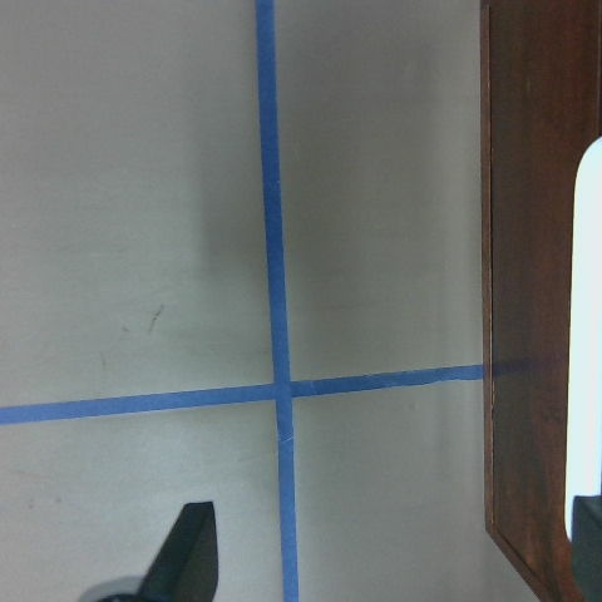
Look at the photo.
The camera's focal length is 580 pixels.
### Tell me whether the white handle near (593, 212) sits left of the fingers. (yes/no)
No.

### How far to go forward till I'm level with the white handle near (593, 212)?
Around 5.1 centimetres forward.

